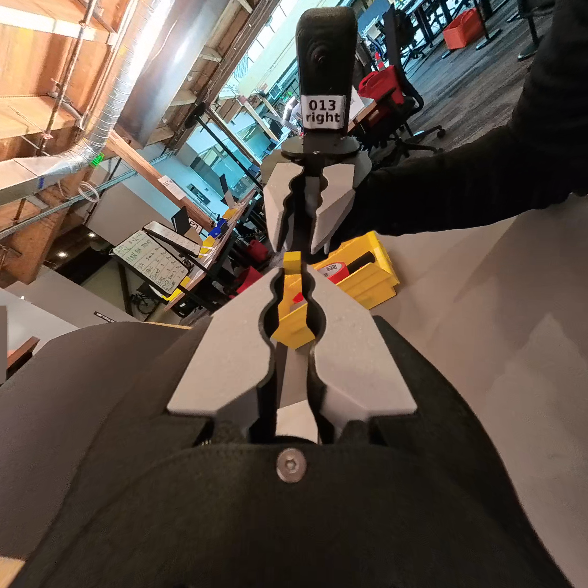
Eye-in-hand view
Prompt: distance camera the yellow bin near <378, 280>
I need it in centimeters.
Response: 44 centimeters.

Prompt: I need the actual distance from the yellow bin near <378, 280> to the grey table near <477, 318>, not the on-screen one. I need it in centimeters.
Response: 15 centimeters.

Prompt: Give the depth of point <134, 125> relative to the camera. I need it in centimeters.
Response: 393 centimeters.

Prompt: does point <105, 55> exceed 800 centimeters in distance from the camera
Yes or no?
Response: No.

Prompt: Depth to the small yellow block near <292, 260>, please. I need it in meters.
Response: 0.14 meters.

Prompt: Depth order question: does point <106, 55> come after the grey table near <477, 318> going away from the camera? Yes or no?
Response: Yes.

